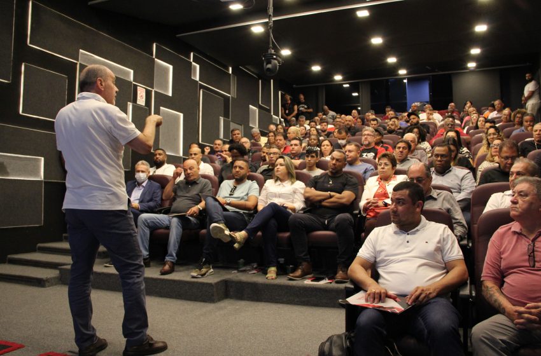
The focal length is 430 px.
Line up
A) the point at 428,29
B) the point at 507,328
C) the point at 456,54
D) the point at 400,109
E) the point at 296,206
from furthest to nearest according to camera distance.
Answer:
the point at 400,109, the point at 456,54, the point at 428,29, the point at 296,206, the point at 507,328

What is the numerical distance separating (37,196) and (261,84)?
6208 millimetres

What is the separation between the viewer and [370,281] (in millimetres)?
1771

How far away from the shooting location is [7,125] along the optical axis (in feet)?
13.3

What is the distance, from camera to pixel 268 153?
5047mm

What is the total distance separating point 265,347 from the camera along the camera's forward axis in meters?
2.00

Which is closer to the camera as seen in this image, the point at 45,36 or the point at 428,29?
the point at 45,36

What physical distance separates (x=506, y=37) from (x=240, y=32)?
15.8 feet

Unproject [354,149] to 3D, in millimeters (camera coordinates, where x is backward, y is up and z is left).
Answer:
(-3979, 270, -779)

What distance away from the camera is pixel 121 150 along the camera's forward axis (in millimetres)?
1960

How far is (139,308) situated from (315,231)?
5.00ft

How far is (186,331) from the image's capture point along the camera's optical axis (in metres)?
2.25

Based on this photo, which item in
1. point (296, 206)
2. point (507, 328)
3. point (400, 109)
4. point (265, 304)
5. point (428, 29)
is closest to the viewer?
point (507, 328)

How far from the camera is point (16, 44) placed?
4195 mm

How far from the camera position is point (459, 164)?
3928 mm

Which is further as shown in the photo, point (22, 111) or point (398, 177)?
point (22, 111)

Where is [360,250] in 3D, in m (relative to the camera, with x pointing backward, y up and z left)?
(-1.97, -0.34, -0.42)

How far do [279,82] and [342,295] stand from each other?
872 centimetres

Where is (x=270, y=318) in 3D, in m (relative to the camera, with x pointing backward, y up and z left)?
(-2.49, -0.82, 0.00)

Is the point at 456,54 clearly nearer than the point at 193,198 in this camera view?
No

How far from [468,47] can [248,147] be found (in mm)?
5028

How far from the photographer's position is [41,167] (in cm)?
435

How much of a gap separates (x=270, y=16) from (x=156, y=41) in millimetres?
2196
